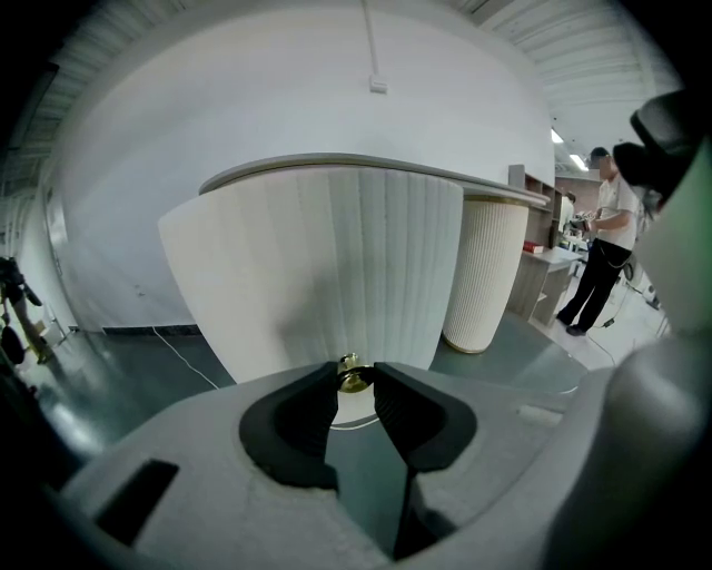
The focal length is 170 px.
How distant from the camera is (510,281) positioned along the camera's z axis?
0.573 meters

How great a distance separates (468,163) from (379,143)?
23.24 inches

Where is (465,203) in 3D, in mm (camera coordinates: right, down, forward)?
(446, -328, 577)

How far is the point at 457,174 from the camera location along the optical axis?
298mm

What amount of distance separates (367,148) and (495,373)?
1.255 m

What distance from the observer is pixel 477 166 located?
0.808m

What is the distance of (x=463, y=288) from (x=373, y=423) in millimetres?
657

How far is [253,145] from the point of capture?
0.591 m

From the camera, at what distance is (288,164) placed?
188 mm

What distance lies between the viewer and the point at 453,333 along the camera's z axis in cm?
75.6

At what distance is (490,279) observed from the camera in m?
0.588

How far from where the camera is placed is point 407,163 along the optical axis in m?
0.250

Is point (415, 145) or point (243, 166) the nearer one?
point (243, 166)

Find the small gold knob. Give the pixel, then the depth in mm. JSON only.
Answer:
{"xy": [354, 376], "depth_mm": 94}

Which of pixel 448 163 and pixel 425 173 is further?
pixel 448 163

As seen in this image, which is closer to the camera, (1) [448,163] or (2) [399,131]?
(2) [399,131]

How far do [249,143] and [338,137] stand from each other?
17.03 inches

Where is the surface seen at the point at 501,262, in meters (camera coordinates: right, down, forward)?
(0.577, -0.085, 0.545)
